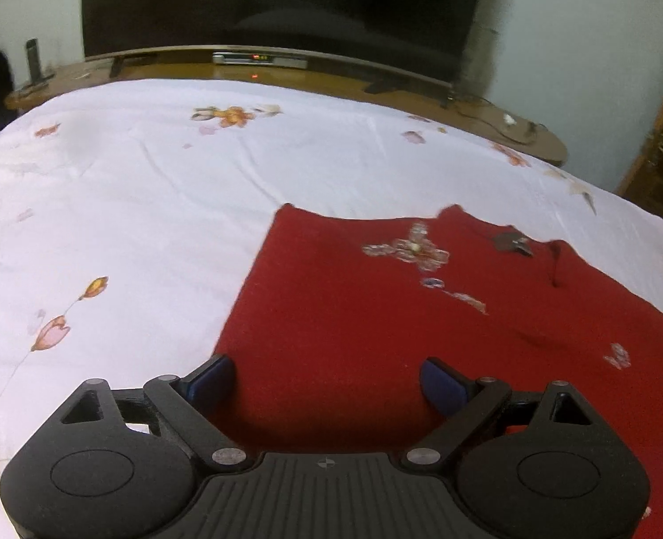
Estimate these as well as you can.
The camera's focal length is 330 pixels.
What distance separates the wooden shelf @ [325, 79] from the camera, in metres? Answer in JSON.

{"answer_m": 0.789}

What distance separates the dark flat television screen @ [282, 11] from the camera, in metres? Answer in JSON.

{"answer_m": 0.677}

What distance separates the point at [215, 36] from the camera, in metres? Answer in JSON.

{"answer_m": 0.732}

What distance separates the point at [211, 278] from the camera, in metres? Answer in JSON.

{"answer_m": 0.190}

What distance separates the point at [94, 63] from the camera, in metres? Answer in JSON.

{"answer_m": 0.792}

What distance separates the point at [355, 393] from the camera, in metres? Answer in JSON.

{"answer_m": 0.135}

